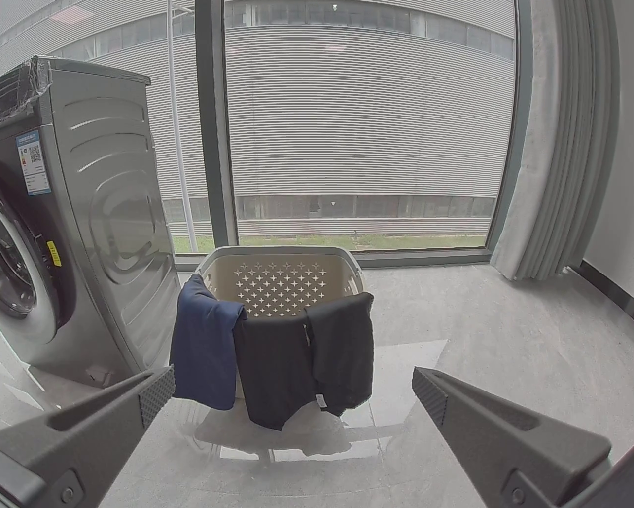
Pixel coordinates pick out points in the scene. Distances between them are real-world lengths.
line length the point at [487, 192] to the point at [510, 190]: 12.8 centimeters
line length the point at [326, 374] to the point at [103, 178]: 62.2 centimeters
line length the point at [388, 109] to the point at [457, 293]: 87.4 centimeters
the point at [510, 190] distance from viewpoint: 119.9 centimeters
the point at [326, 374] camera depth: 49.6 centimeters
